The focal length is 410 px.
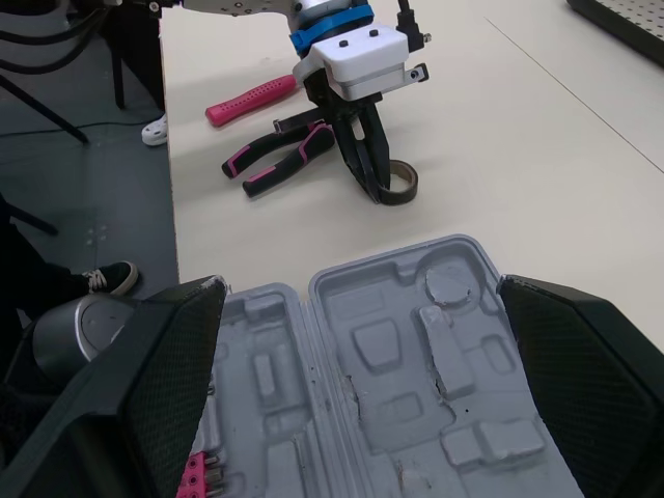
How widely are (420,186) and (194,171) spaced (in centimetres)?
20.5

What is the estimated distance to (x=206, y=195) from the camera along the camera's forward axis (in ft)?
1.162

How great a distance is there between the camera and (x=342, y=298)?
272mm

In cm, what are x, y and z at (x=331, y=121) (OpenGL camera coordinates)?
(-0.1, 9.8, -30.7)

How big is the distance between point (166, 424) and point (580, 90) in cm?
46.4

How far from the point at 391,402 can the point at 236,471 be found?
9.1cm

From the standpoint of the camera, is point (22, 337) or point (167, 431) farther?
point (22, 337)

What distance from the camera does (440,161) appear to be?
35.0 cm

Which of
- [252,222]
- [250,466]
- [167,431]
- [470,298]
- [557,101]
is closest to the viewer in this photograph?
[167,431]

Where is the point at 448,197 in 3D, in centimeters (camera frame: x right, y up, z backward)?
(9.2, 4.3, -32.5)

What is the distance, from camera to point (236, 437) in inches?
8.84

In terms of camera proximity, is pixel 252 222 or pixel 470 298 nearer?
pixel 470 298

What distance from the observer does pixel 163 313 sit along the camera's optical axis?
0.072m

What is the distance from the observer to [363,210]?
1.068 feet

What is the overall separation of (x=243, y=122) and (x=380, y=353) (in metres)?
0.273

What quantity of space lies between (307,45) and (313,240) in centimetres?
13.6

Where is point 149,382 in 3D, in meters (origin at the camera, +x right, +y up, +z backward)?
(-0.028, -0.020, -0.061)

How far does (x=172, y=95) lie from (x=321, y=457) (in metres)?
0.412

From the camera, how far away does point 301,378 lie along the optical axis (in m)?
0.237

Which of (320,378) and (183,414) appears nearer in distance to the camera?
(183,414)

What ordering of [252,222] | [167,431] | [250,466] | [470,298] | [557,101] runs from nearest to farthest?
[167,431], [250,466], [470,298], [252,222], [557,101]

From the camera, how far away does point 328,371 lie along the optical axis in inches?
8.92

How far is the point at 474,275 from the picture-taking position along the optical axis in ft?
0.876
